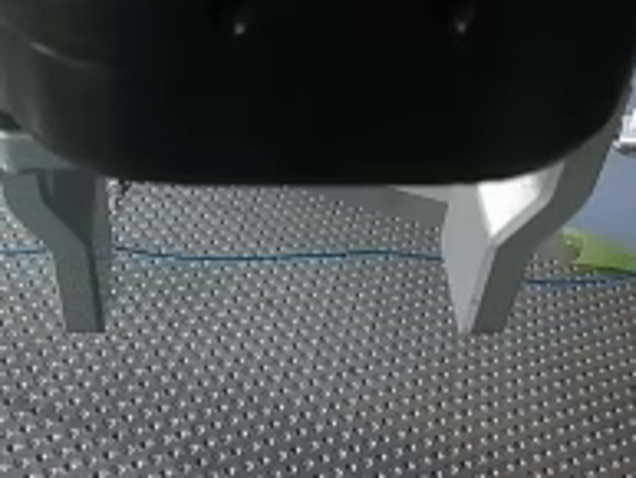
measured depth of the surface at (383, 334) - 0.853 meters
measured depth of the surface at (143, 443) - 0.673 meters
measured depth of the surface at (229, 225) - 0.947 meters
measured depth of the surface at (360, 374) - 0.800 meters
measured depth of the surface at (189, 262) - 0.876 meters
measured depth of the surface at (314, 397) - 0.762 meters
